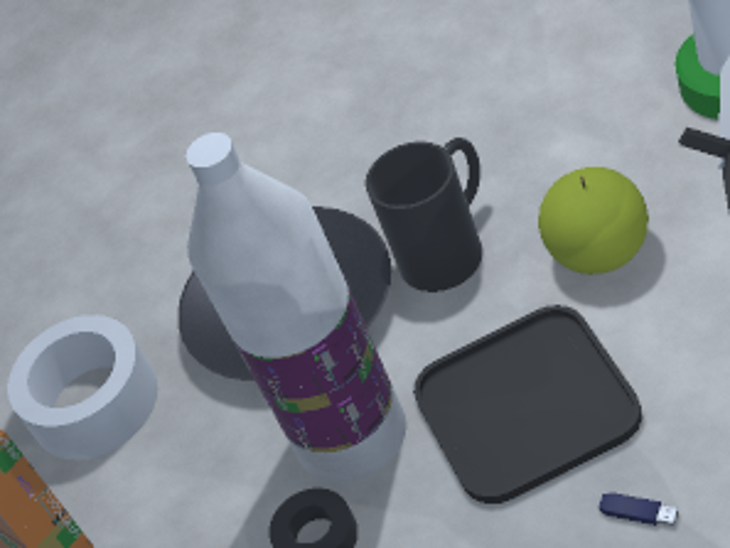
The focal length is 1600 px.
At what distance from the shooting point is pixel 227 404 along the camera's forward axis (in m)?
1.270

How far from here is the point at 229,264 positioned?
1017 millimetres

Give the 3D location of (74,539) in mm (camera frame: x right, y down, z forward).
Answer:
(-207, 190, 1140)

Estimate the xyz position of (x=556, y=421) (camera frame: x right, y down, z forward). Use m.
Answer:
(0.140, 0.107, 1.167)

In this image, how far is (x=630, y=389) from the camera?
1.158 metres

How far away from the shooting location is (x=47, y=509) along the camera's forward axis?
1108mm

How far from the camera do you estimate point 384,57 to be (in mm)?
1491

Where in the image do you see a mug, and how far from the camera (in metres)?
[436, 224], 1.230 metres

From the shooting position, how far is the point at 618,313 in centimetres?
121.9

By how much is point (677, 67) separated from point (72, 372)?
1.840ft

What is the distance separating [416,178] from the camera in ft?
4.210

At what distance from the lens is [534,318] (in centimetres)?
122.9
